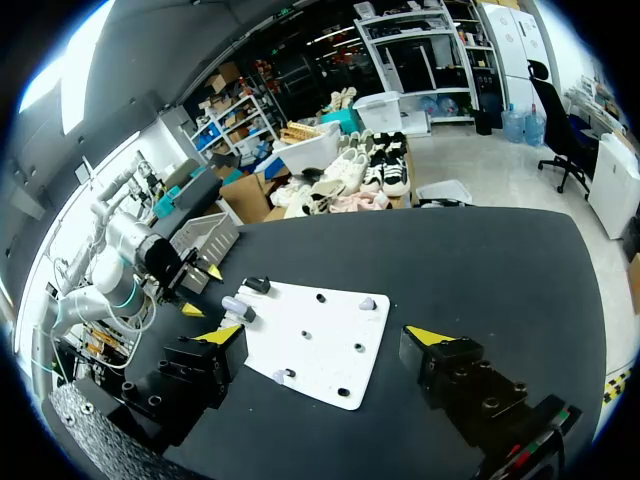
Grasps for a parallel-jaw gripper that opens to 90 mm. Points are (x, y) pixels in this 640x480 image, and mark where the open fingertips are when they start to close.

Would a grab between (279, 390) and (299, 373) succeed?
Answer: Yes

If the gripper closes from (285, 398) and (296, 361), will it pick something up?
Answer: Yes

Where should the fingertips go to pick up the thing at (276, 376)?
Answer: [[273, 380], [301, 376]]

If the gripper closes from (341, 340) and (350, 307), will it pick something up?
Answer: No

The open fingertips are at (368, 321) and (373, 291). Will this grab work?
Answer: Yes

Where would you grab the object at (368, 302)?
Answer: [[367, 317], [369, 295]]

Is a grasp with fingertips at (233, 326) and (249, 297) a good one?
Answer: Yes

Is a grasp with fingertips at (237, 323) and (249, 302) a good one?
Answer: Yes

